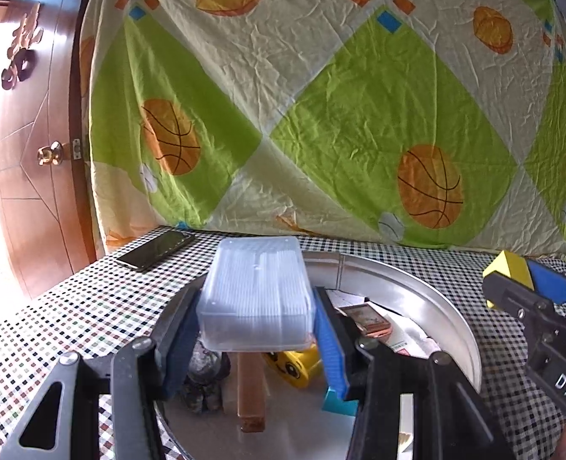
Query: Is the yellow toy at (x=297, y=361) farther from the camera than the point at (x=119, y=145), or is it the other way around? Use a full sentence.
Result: Of the yellow toy at (x=297, y=361) and the point at (x=119, y=145), the one sitting further away is the point at (x=119, y=145).
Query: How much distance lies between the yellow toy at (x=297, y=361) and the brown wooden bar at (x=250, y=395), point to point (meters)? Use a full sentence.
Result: The distance of the yellow toy at (x=297, y=361) from the brown wooden bar at (x=250, y=395) is about 0.05 m.
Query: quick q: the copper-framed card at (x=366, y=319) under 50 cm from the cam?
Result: Yep
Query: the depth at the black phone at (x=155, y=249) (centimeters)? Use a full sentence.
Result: The depth of the black phone at (x=155, y=249) is 43 cm.
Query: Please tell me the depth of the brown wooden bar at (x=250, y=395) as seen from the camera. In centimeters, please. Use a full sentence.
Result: In camera coordinates, the brown wooden bar at (x=250, y=395) has a depth of 14 cm.
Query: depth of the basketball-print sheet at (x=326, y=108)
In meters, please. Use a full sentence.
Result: The depth of the basketball-print sheet at (x=326, y=108) is 0.40 m.
